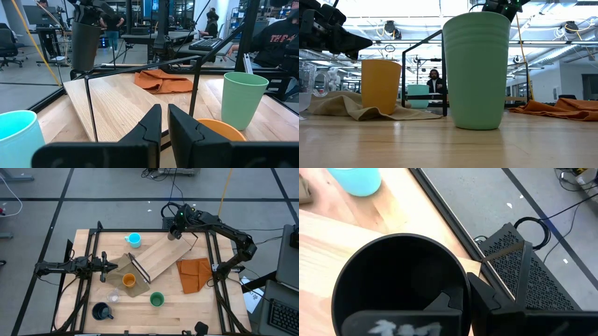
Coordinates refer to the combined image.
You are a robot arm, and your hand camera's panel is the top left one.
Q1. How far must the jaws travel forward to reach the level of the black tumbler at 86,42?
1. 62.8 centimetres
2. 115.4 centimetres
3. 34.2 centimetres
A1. 3. 34.2 centimetres

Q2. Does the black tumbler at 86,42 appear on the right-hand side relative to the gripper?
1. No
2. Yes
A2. 1. No

